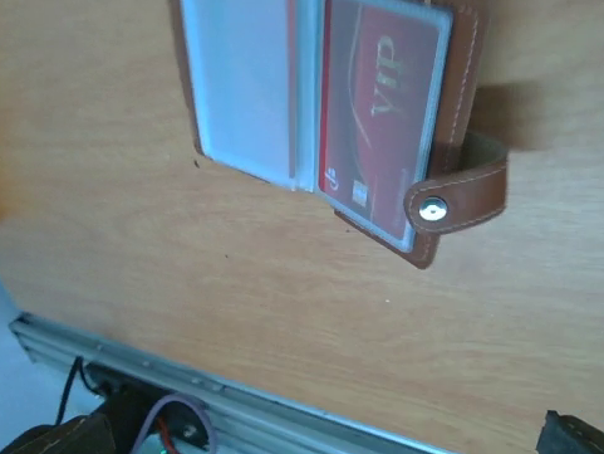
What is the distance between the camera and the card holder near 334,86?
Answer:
19.7 cm
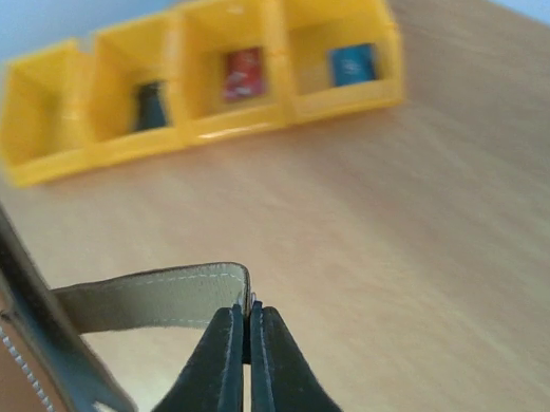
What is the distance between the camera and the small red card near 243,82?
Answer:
53.6 cm
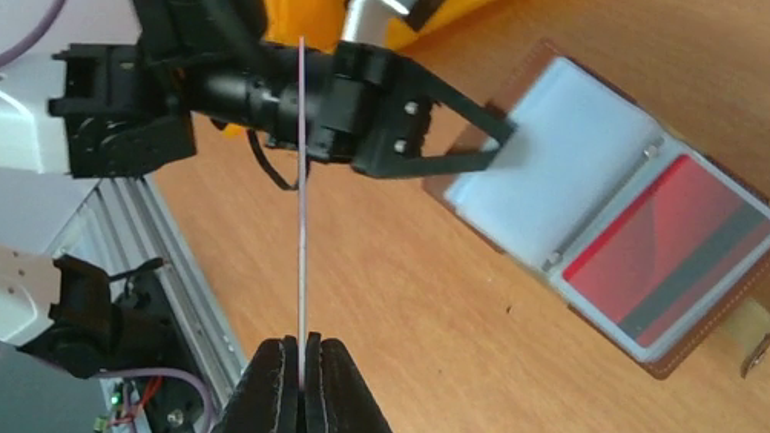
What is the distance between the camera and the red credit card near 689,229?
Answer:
26.9 cm
